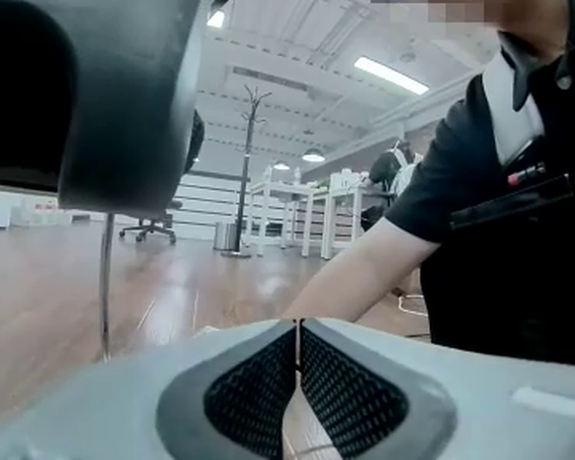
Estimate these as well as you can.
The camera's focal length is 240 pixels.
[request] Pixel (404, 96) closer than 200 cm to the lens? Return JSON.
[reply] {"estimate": false}
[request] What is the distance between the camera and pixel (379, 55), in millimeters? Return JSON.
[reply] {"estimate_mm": 2866}
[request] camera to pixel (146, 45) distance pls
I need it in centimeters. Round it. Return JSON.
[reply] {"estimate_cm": 6}
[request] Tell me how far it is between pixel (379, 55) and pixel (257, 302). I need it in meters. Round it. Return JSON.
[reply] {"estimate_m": 3.73}
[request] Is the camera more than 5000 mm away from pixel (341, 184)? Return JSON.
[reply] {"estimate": false}
